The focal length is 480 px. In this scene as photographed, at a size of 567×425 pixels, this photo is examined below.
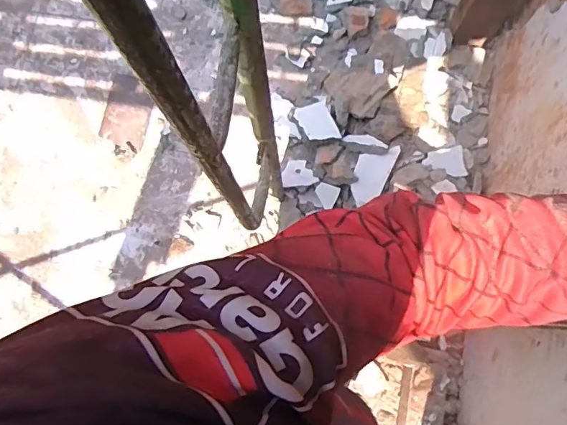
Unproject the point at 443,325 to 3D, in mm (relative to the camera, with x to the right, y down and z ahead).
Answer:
(106, 74, 313)

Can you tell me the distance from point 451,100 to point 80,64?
1.15 metres

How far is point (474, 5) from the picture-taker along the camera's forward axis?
4.060 ft

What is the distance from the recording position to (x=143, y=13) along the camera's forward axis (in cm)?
23.3

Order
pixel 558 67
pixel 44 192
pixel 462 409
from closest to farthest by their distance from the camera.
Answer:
1. pixel 558 67
2. pixel 462 409
3. pixel 44 192

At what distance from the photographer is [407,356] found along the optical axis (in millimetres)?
1246

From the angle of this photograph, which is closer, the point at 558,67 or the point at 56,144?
the point at 558,67

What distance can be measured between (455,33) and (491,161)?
391 mm

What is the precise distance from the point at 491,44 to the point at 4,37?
150.8 cm

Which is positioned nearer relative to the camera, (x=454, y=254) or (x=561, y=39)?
(x=454, y=254)

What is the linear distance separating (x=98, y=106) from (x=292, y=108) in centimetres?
60.2

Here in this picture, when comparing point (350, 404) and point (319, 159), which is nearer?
point (350, 404)

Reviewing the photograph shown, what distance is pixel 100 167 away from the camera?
143.8cm

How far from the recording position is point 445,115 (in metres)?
1.37

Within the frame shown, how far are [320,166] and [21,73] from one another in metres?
0.97

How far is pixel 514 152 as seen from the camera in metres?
1.16

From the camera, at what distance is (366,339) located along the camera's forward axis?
242 mm

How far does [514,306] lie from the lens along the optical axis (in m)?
0.29

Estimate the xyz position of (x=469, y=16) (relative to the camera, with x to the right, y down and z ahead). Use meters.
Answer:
(0.505, -0.533, 1.289)

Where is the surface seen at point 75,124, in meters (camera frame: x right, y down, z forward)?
(-0.633, -0.267, 1.449)

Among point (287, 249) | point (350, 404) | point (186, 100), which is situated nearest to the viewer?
point (287, 249)

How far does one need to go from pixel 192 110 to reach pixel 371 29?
1.29 metres

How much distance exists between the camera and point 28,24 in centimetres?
153.4
